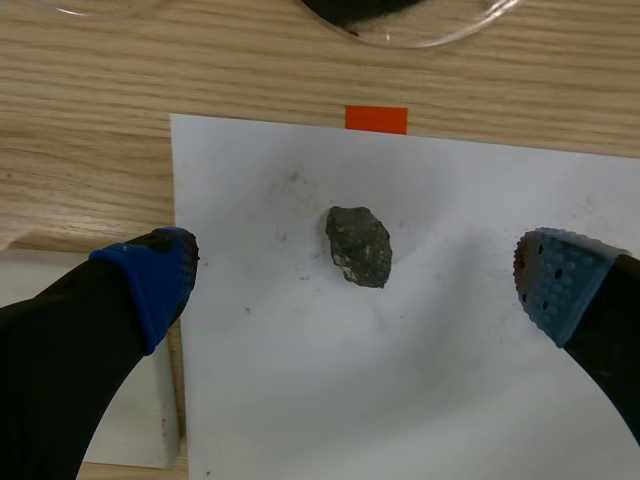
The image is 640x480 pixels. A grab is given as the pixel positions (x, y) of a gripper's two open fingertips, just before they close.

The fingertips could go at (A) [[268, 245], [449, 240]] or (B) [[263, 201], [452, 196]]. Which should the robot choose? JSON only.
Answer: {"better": "A", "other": "slips"}

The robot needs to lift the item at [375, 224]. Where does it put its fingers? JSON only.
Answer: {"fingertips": [[297, 250], [420, 238]]}

